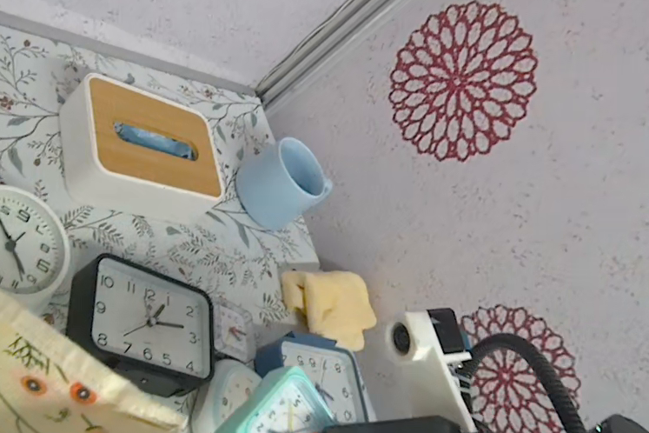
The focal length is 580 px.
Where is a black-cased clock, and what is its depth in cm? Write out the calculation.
Pixel: (141, 320)
Edge pixels: (69, 299), (214, 356)
Size in pixels = sqrt((214 - 69)^2 + (356 - 299)^2) = 156 px
Actual size: about 15.6 cm
Distance from the camera = focal length * actual size / size in pixels = 580 * 15.6 / 156 = 58.0 cm
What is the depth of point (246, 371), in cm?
63.8
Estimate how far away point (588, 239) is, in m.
0.698
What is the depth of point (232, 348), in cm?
66.0
